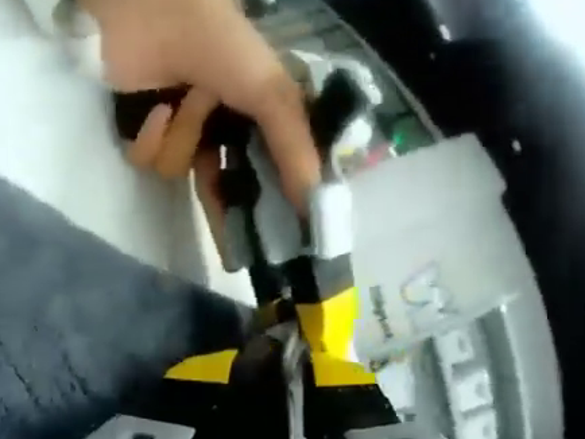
Operator: What is the depth value of the towel seen at <42, 333>?
Robot: 6 cm
Operator: What is the depth value of pixel <438, 119>?
Robot: 321 cm
Operator: What is the depth value of pixel <120, 4>?
Robot: 8 cm
Operator: What is the depth value of pixel <232, 319>?
Robot: 18 cm
Operator: What is the depth value of pixel <503, 259>?
Robot: 216 cm
Operator: What is the depth value of pixel <310, 43>?
Robot: 433 cm
Operator: Length of the straight line joining pixel <438, 119> and the towel seen at <42, 333>?
Robot: 396 cm
